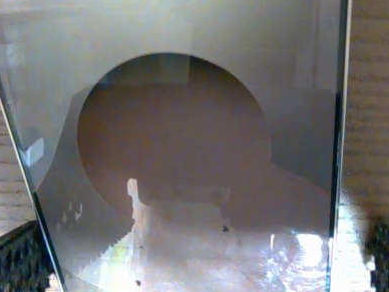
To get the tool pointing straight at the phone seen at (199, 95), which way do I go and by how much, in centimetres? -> Along its own axes, the gripper should go toward the phone seen at (199, 95) by 0.4 cm to the left and 4.5 cm up.
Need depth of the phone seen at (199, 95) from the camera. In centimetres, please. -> The estimated depth of the phone seen at (199, 95) from the camera is 7.6 cm.
